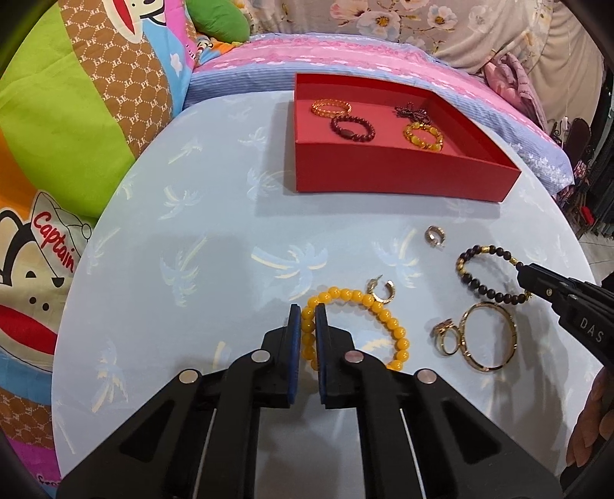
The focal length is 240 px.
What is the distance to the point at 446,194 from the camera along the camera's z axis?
19.8 cm

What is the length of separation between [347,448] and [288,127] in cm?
31.9

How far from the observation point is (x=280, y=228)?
17.5 cm

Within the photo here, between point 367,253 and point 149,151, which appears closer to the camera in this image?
point 367,253

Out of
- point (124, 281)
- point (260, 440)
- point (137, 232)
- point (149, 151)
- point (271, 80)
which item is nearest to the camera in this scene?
point (260, 440)

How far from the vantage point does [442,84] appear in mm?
434

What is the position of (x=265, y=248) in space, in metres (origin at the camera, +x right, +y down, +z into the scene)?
(-0.029, 0.000, 0.165)

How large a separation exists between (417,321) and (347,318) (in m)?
0.048

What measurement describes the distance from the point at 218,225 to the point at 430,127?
1.052ft

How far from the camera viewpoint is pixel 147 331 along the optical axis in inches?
4.90

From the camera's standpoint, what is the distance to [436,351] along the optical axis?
0.124 metres

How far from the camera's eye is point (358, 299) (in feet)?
0.462

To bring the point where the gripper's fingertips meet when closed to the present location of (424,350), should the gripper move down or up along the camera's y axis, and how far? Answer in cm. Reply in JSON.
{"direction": "down", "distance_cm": 2.9}

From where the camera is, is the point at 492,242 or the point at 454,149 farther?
the point at 454,149

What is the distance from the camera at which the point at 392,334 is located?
132 millimetres

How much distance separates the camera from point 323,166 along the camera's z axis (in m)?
0.172

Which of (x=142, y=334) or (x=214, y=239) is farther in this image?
(x=214, y=239)

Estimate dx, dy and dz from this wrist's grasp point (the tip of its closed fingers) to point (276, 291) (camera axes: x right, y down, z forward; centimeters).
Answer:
(-1.9, -0.8, 1.6)

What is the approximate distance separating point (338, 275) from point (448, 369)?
0.323 feet

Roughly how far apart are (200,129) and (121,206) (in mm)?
156

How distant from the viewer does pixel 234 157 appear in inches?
9.02

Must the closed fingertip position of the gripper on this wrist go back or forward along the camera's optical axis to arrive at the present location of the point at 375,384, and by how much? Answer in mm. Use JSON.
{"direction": "back", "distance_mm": 68}

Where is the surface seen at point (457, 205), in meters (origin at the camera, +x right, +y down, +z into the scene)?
(0.149, -0.043, 0.198)

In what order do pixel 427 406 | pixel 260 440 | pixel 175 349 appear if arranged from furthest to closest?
1. pixel 175 349
2. pixel 260 440
3. pixel 427 406

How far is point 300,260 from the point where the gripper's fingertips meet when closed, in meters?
0.040

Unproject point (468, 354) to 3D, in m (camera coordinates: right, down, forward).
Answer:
(0.109, 0.071, 0.119)

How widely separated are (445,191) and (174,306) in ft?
0.812
